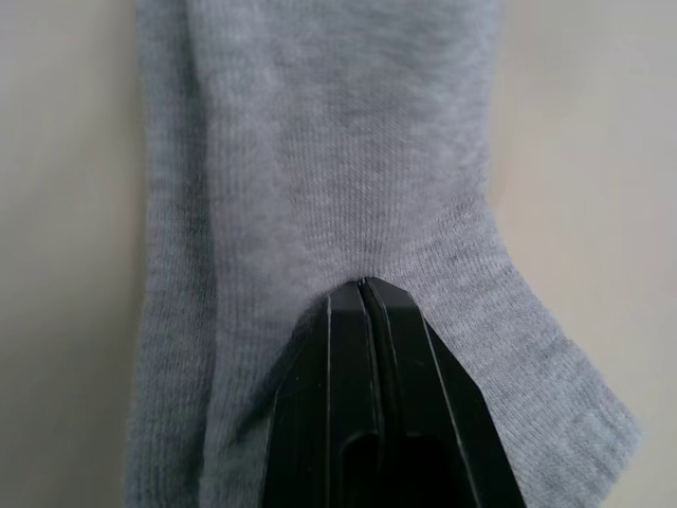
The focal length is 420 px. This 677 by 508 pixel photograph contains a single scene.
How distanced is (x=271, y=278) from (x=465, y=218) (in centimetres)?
5.1

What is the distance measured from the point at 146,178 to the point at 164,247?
1.4 cm

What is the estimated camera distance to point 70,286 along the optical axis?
7.7 cm

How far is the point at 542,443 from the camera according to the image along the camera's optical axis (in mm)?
90

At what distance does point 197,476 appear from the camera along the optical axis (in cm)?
6.9

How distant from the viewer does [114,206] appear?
78 mm

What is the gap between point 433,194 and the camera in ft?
0.313

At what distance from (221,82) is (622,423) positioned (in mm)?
108

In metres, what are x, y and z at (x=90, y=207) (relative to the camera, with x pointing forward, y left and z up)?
(0.079, 0.048, 0.008)

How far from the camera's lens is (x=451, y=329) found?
97 millimetres

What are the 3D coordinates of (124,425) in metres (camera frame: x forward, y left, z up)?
(0.068, 0.036, -0.029)

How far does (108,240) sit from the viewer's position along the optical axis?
78 mm

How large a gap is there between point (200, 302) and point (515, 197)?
0.252ft

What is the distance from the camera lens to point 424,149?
91 mm

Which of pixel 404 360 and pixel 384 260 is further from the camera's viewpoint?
pixel 384 260

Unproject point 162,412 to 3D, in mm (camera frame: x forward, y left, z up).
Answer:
(70, 30, -28)

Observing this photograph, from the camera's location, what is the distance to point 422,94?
0.286ft

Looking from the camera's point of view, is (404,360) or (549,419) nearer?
(404,360)

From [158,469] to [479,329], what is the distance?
7.2 centimetres

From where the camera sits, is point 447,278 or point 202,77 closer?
point 202,77
